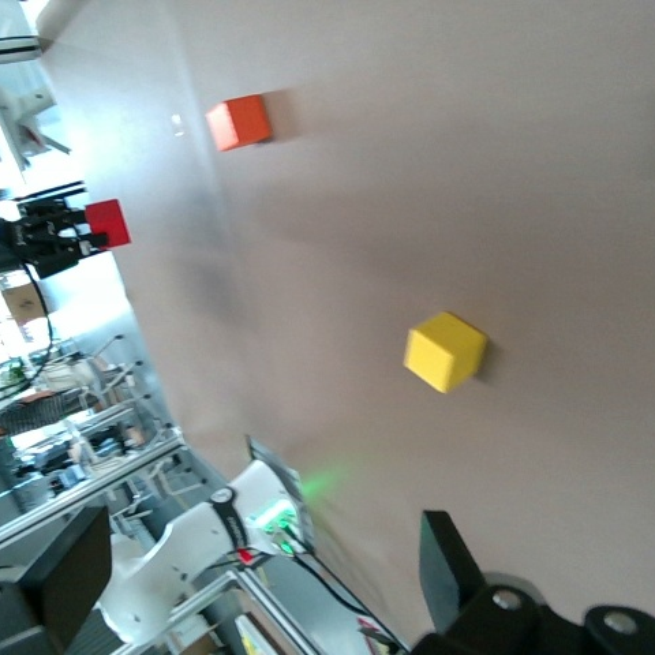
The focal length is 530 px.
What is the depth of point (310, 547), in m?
1.097
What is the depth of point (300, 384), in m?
0.839
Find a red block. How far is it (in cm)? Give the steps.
Position in the image: (238, 122)
Endpoints: (212, 131), (266, 113)
Span in pixels = √((266 - 212)² + (131 - 113)²) = 57 px
Real span ≈ 7.0 cm
Depth = focal length · real span / span in pixels = 530 · 7.0 / 57 = 65.1 cm
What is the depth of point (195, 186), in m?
0.863
